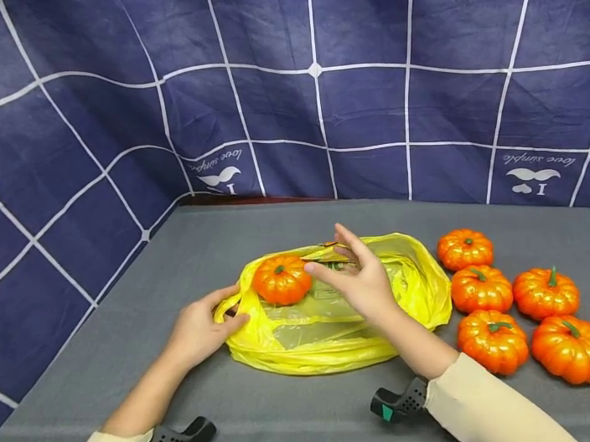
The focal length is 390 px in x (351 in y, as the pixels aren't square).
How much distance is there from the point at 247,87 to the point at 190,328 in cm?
42.9

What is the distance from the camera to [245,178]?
77.8 centimetres

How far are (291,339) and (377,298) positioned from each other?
0.169m

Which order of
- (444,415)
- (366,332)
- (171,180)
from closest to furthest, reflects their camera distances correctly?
(444,415), (366,332), (171,180)

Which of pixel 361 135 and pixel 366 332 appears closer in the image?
pixel 366 332

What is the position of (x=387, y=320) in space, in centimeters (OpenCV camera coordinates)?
(9.8, 11.8, 40.6)

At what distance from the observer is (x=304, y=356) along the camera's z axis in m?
0.480

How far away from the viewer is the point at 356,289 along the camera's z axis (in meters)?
0.423

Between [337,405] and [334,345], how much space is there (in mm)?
70

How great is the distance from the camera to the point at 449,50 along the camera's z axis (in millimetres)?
519

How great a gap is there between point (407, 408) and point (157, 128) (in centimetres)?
54.5

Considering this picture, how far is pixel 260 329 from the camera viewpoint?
0.540 m

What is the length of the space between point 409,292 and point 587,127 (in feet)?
1.374

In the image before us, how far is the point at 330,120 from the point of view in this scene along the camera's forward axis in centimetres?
63.6

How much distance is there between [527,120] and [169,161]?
0.672 metres

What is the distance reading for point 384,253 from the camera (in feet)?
2.007

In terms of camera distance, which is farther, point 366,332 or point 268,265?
point 268,265

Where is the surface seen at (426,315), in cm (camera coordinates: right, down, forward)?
(17.7, 14.2, 50.7)

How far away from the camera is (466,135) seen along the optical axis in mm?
633

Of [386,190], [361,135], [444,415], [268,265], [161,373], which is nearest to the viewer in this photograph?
[444,415]

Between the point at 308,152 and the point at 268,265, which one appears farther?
the point at 308,152

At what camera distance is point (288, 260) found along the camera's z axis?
57.7 centimetres

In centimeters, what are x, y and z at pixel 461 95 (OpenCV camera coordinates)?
(26.4, -22.2, 57.3)
